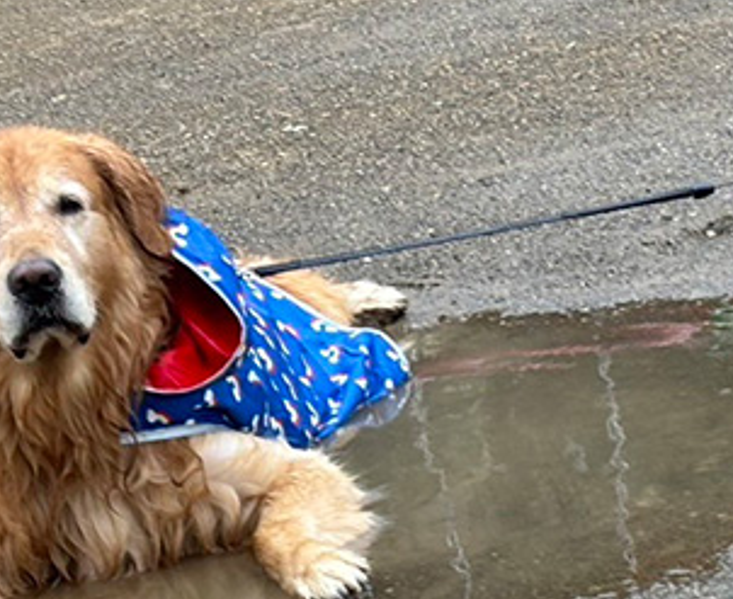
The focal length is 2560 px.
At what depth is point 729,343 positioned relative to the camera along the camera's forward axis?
19.5ft

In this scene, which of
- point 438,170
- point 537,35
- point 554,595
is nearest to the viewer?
point 554,595

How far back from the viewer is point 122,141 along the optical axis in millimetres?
8977

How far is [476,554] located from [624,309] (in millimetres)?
1495

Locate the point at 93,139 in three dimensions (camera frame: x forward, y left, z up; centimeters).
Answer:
(564, 60, 35)

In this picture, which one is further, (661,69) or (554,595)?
(661,69)

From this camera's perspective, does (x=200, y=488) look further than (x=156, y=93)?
No

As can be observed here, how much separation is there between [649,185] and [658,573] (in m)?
2.77

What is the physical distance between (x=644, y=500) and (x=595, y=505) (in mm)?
98

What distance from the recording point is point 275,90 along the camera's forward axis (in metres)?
9.32

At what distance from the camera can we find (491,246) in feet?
23.3

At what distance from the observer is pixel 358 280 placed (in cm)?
709

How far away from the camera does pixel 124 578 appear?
532cm

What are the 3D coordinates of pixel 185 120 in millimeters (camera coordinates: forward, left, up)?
(9116, 639, 634)

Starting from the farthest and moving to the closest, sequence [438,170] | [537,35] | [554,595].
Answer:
1. [537,35]
2. [438,170]
3. [554,595]

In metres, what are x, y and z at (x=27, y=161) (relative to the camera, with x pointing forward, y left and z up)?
(5.44, 0.71, 0.29)

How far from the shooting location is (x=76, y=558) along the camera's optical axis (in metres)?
5.39

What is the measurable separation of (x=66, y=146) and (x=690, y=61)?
3565mm

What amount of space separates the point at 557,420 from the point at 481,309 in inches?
39.8

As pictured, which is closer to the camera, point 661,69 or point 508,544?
point 508,544

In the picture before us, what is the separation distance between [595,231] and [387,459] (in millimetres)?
1582

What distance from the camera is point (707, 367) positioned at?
19.0ft

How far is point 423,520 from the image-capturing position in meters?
5.25
